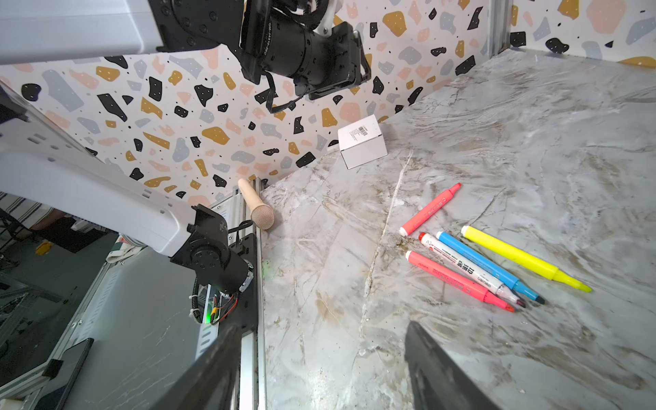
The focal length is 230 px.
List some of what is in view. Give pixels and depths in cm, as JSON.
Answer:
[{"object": "pink pen", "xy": [430, 209], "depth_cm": 35.3}, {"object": "white pen", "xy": [468, 269], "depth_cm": 27.4}, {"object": "blue pen", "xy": [490, 265], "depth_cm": 26.8}, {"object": "yellow pen", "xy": [525, 259], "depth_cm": 25.9}, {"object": "beige microphone", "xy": [257, 209], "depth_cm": 48.4}, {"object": "white barcoded box", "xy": [362, 145], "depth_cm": 47.8}]

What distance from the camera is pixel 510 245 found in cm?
28.5

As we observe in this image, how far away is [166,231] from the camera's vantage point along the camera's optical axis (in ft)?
1.022

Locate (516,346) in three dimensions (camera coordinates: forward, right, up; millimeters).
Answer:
(227, 191, -132)

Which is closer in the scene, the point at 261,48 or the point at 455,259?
the point at 261,48

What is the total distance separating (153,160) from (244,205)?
24.8cm

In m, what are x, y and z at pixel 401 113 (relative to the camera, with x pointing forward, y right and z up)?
(0.571, 0.194, 0.208)

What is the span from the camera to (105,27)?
0.189 metres

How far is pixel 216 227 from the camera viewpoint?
37.3 centimetres

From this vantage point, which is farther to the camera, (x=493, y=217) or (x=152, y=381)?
(x=152, y=381)

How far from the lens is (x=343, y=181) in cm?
49.8

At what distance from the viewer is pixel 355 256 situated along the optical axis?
1.206 feet

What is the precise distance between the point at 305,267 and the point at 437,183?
26.2 cm

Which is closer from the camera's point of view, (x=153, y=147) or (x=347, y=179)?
(x=347, y=179)

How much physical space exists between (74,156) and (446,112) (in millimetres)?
612

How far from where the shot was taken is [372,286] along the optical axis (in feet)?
1.069

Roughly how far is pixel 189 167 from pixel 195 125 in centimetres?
11.1

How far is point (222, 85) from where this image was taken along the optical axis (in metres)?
0.528
